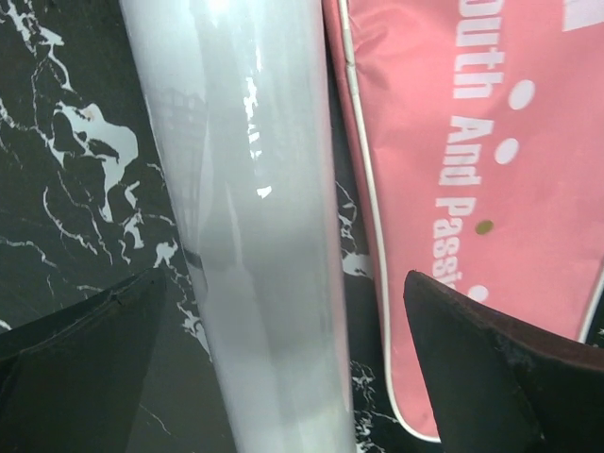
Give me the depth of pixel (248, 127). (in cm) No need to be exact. 13 centimeters.
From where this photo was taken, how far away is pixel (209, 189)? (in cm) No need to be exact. 14 centimeters.
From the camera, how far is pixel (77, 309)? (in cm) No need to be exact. 10 centimeters.
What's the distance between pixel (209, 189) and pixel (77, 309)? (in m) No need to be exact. 0.06 meters.
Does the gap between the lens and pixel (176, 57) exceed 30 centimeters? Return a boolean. False
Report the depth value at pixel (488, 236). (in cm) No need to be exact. 20 centimeters.
